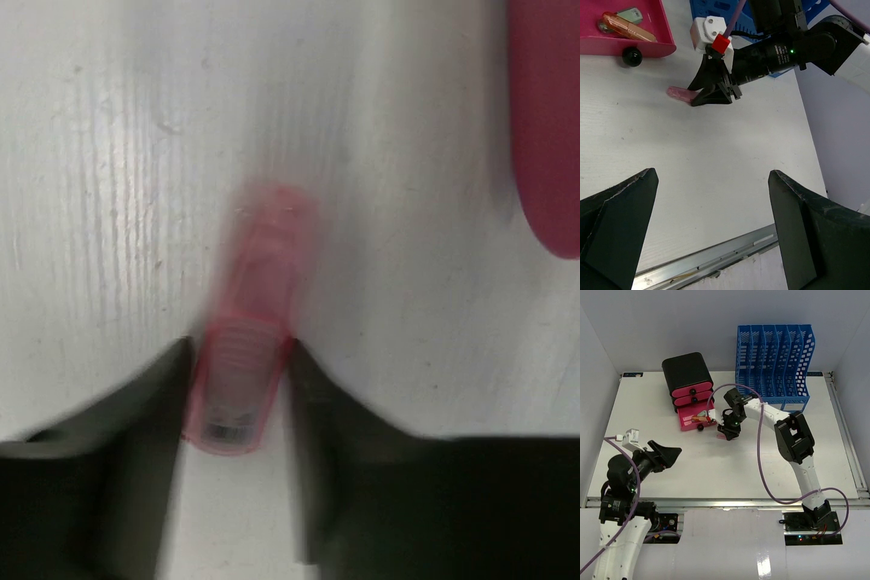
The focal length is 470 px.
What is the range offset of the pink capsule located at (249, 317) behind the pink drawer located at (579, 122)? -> 45 millimetres.
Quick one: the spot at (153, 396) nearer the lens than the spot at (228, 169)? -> Yes.
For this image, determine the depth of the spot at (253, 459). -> 162 millimetres.
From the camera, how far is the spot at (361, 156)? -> 129 millimetres.
